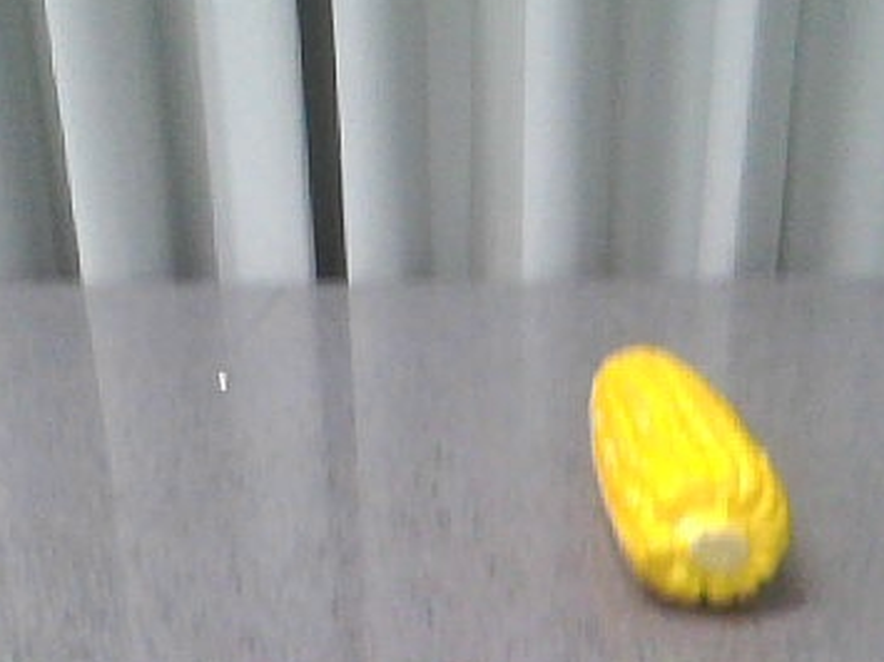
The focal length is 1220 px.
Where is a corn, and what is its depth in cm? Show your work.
Location: (693, 496)
Edges: (608, 511), (753, 439)
Apparent size = sqrt((753 - 608)^2 + (511 - 439)^2) = 162 px
Actual size: about 5.0 cm
Depth = focal length * actual size / apparent size = 1220 * 5.0 / 162 = 37.7 cm
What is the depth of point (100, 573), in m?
0.406
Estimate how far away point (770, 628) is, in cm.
36.2
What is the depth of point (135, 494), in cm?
46.8
